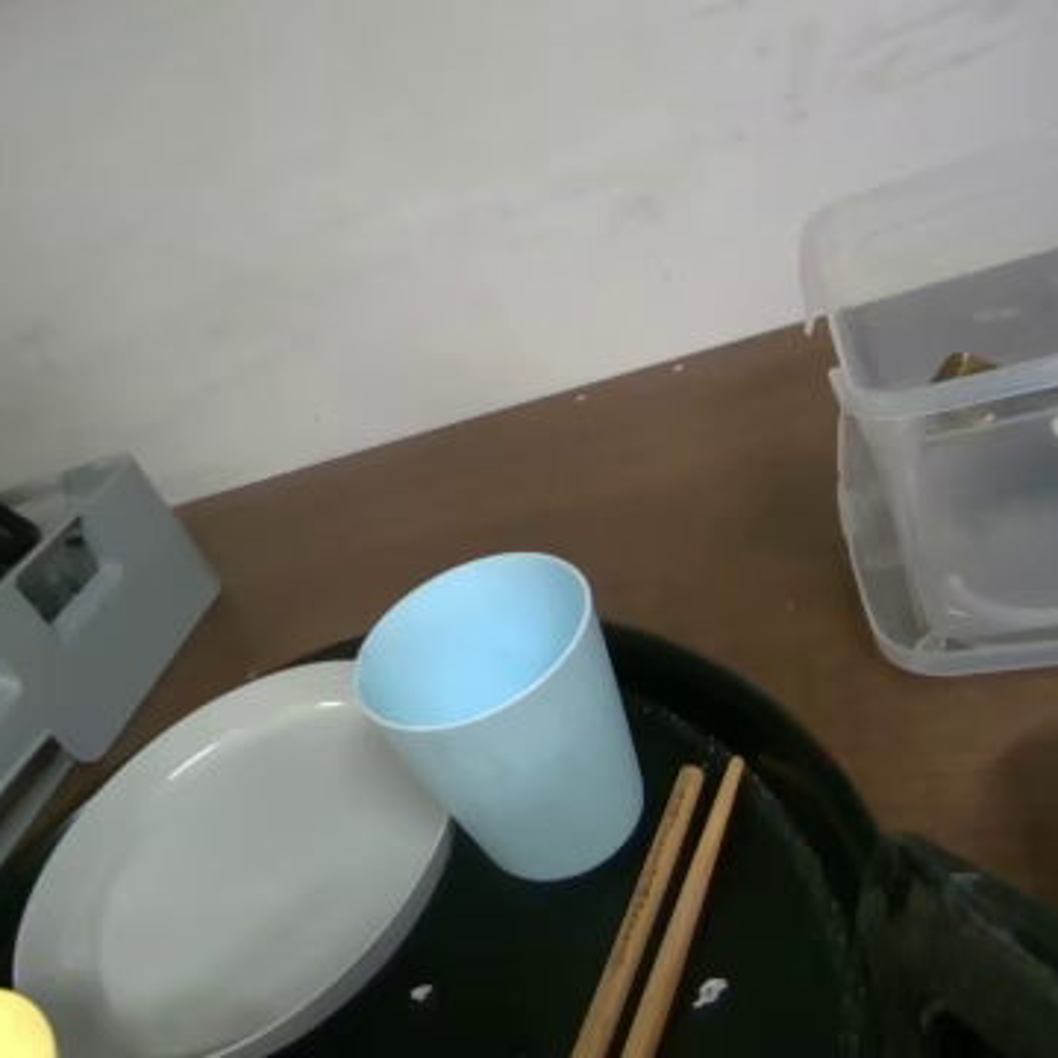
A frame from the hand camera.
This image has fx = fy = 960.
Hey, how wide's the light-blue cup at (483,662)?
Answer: 6.6 cm
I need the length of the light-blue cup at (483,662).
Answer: 10.3 cm
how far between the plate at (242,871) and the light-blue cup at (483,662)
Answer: 13.5 cm
